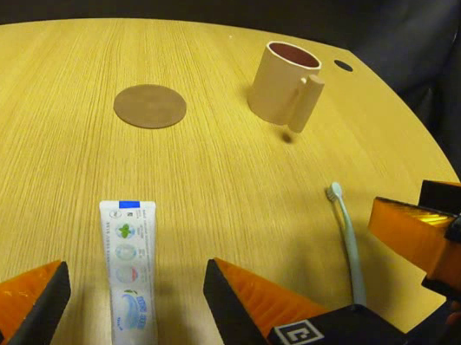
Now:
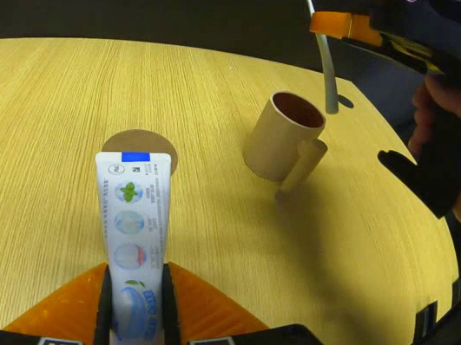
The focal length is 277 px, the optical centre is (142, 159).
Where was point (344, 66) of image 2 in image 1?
[339, 36]
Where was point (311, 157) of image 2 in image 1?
[310, 93]
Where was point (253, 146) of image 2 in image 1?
[256, 92]
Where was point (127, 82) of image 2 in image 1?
[134, 50]
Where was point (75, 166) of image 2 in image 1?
[89, 117]
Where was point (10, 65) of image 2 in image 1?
[21, 43]
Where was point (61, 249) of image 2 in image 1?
[78, 186]
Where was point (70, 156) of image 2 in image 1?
[84, 109]
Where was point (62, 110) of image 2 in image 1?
[74, 74]
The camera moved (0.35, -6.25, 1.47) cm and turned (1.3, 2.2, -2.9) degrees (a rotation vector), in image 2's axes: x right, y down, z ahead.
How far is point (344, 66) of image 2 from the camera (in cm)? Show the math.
Same point in image 1: (339, 36)
Lens distortion: too large to triangulate
Estimated depth ≈ 56.9 cm
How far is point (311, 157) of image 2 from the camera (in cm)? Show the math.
Same point in image 1: (310, 93)
Lens distortion: too large to triangulate
Estimated depth ≈ 24.4 cm
